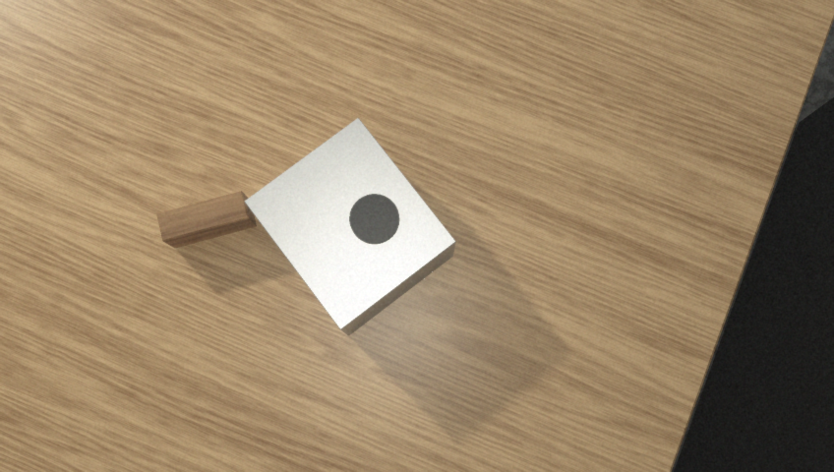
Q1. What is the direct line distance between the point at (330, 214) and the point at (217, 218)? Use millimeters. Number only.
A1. 101

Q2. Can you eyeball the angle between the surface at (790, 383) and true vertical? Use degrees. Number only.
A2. 0

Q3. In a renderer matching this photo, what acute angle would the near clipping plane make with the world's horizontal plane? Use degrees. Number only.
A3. 10

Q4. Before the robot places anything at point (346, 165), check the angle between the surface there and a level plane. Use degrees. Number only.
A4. 0

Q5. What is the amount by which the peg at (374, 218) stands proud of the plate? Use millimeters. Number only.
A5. 6

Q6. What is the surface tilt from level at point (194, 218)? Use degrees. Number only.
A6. 0

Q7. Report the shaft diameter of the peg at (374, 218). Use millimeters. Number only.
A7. 38

